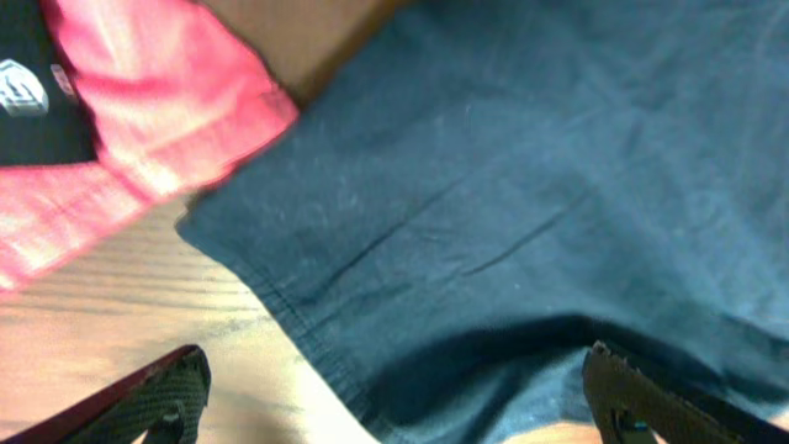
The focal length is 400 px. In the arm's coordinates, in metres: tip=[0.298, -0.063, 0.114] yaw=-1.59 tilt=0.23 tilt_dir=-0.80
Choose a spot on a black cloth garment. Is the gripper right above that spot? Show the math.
Black cloth garment: at (44, 123)
Going straight down, the gripper lands at: (357, 220)
Error right in the image ≈ -0.129 m
Error up in the image ≈ 0.050 m
Image right, in the arm's axes = (cos(yaw), sin(yaw)) = (cos(-1.59), sin(-1.59)) = (-0.019, -1.000)
Image up, in the arm's axes = (-sin(yaw), cos(yaw)) = (1.000, -0.019)
Move = error right * image right + error up * image up = -0.129 * (-0.019, -1.000) + 0.050 * (1.000, -0.019) = (0.052, 0.128) m
New position = tip + move = (0.298, -0.063) + (0.052, 0.128) = (0.350, 0.065) m
Length of the move = sqrt(0.052^2 + 0.128^2) = 0.138 m
Lined up (within 0.02 m)? 0.138 >= 0.02, so no
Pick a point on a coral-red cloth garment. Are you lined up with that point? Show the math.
Coral-red cloth garment: at (188, 104)
Going straight down, the gripper lands at: (357, 220)
Error right in the image ≈ -0.074 m
Error up in the image ≈ 0.058 m
Image right, in the arm's axes = (cos(yaw), sin(yaw)) = (cos(-1.59), sin(-1.59)) = (-0.019, -1.000)
Image up, in the arm's axes = (-sin(yaw), cos(yaw)) = (1.000, -0.019)
Move = error right * image right + error up * image up = -0.074 * (-0.019, -1.000) + 0.058 * (1.000, -0.019) = (0.059, 0.073) m
New position = tip + move = (0.298, -0.063) + (0.059, 0.073) = (0.357, 0.010) m
Length of the move = sqrt(0.059^2 + 0.073^2) = 0.094 m
Lined up (within 0.02 m)? 0.094 >= 0.02, so no
